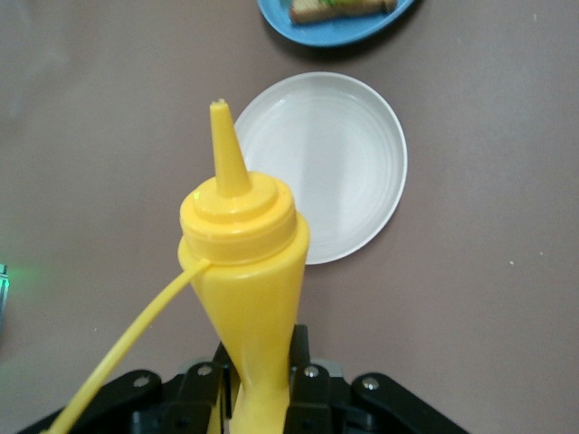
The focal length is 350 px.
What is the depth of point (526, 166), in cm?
30.4
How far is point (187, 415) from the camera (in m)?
0.090
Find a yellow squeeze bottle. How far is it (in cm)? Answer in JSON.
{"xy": [242, 223], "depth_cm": 10.0}
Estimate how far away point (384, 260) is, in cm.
34.5
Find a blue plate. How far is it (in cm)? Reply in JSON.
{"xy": [345, 31], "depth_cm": 35.5}
